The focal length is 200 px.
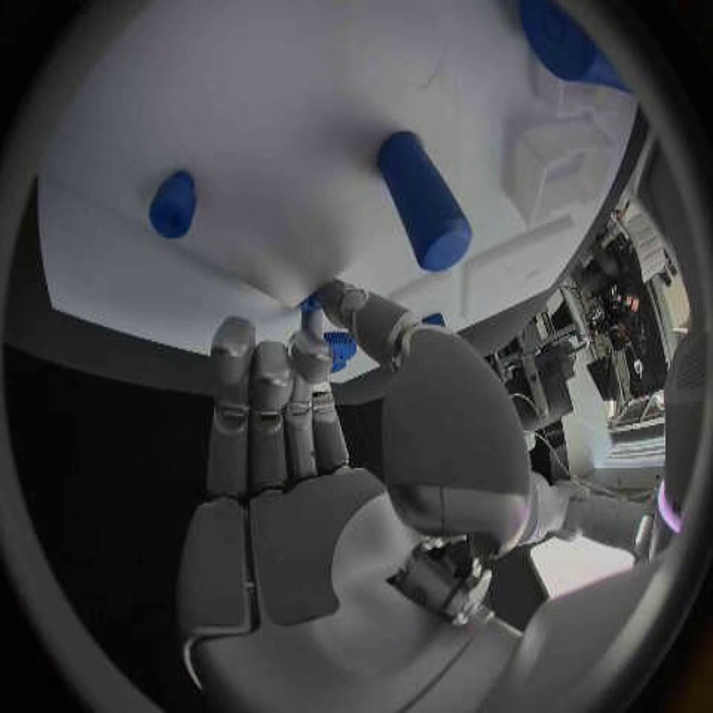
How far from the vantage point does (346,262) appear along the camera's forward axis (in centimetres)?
9.8

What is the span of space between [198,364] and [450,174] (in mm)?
244

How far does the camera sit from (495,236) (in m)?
0.113

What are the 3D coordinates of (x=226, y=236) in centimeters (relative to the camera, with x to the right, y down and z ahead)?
(-4.9, -3.8, 6.5)

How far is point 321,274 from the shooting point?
0.101m

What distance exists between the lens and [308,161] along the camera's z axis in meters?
0.052

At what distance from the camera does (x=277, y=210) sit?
0.064 m

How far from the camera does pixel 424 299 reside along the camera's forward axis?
0.157m

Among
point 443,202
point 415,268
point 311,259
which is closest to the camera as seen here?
point 443,202

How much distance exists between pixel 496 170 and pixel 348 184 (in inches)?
3.09

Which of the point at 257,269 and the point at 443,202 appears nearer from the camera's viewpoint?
the point at 443,202

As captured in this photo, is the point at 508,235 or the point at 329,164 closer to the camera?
the point at 329,164

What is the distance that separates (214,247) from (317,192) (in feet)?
0.150

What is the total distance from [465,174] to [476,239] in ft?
0.176

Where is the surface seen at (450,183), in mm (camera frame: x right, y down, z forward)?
(47, -66, 75)

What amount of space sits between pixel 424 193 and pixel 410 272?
9.8 centimetres

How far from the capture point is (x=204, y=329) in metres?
0.131

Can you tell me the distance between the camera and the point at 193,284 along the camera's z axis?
9.3cm

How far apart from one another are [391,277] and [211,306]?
12.6cm

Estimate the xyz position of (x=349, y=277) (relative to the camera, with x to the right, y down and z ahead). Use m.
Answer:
(-0.001, -0.042, 0.127)

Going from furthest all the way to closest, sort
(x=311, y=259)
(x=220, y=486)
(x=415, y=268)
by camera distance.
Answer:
(x=415, y=268) > (x=311, y=259) > (x=220, y=486)

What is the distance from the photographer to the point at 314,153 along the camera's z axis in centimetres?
5.0
